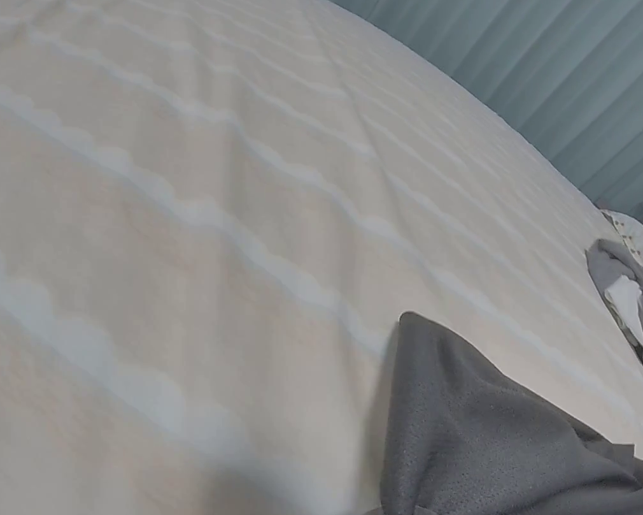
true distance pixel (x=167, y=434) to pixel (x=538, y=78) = 161.8cm
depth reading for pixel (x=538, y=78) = 115.0cm
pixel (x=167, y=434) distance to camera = 8.7cm
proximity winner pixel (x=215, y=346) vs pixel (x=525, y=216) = pixel (x=215, y=346)
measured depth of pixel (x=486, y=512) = 8.8cm
